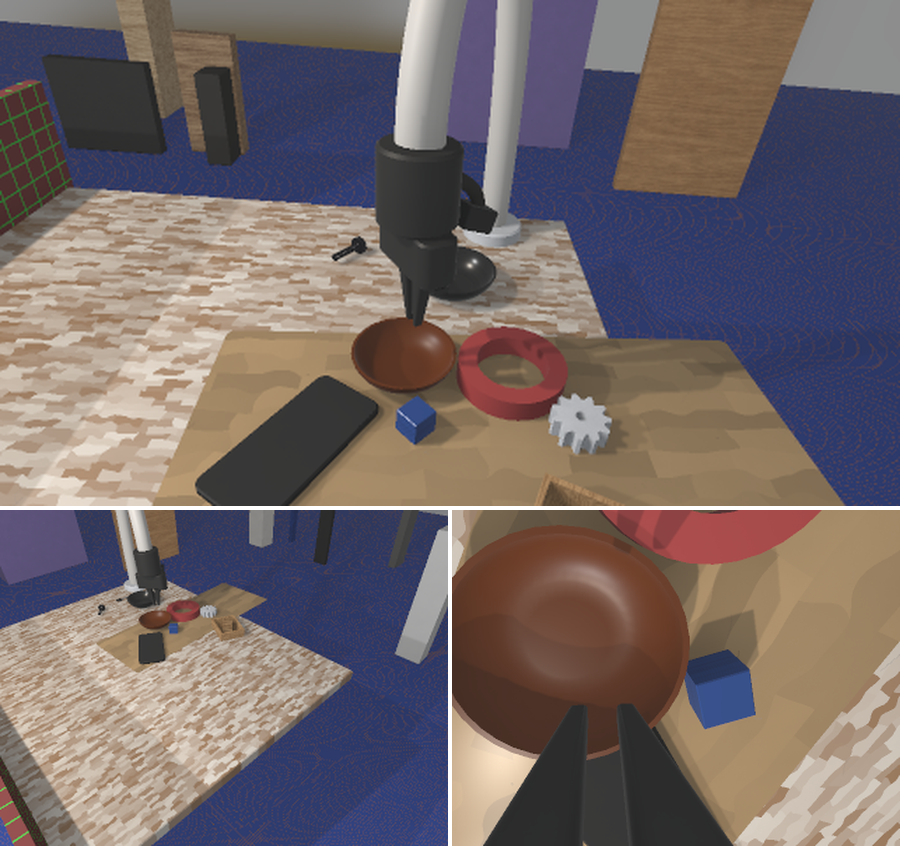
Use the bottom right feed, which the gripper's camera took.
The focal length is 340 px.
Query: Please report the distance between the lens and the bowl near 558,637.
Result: 15.8 centimetres.
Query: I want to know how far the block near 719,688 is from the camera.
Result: Maybe 16.8 centimetres.
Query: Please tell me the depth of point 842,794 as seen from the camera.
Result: It's 26.5 centimetres away.
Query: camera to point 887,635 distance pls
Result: Estimated at 21.2 centimetres.
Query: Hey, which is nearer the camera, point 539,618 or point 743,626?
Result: I'd say point 539,618.
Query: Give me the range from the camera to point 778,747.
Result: 23.1 centimetres.
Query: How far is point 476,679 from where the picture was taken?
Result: About 14.5 centimetres.
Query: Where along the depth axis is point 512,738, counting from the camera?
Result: The camera is 15.4 centimetres from point 512,738.
